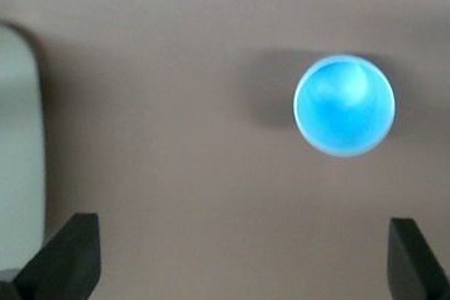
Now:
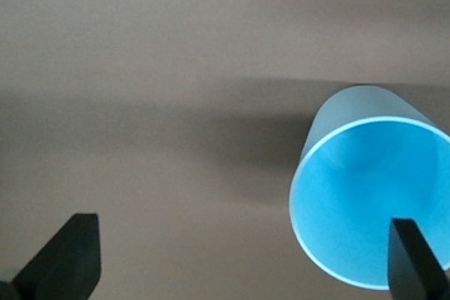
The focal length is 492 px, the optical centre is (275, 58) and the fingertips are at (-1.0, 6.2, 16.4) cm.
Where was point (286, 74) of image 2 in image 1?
[290, 47]
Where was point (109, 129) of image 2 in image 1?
[180, 80]
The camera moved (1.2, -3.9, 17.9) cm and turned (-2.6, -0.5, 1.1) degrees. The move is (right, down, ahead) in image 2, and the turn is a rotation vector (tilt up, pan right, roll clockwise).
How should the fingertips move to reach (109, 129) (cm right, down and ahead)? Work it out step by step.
In image 1: (180, 80)
Lens distortion: small
With the camera's turn undone = (180, 80) rotated by (2.6, 0.5, -1.1) degrees = (185, 59)
Shift in x = 185 − 109 = 76 px
Pixels from centre = 185 − 275 = -90 px
Depth = (focal length × move right − pixels from centre × move ahead) / shift = (492 × 1.2 − (-90) × 17.9) / 76 = (590.4 − (-1611)) / 76 = 2201.4 / 76 = 29.0 cm
Right of the camera = (x − centre x) × depth / focal length = (109 − 275) × 29.0 / 492 = -9.8 cm
Down from the camera = (y − centre y) × depth / focal length = (129 − 58) × 29.0 / 492 = 4.2 cm
From the fingertips = (right, down, depth) − fingertips = (-9.8, 4.2, 29.0) − (-1.0, 6.2, 16.4) = (-8.8, -2.0, 12.6) cm
Between the fingers? no
